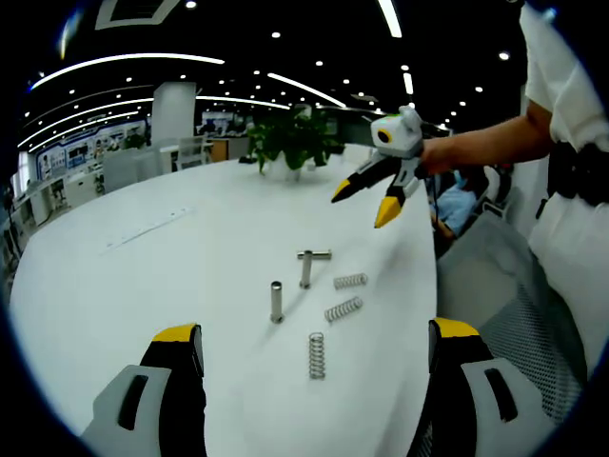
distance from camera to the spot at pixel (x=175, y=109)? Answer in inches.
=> 148.6
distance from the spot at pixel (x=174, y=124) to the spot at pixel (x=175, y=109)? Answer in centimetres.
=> 42.3
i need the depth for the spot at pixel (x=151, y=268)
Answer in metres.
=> 0.263
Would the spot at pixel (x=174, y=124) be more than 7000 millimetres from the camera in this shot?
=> nope
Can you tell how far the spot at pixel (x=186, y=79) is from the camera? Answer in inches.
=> 140.7
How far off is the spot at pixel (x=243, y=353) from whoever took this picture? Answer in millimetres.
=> 180
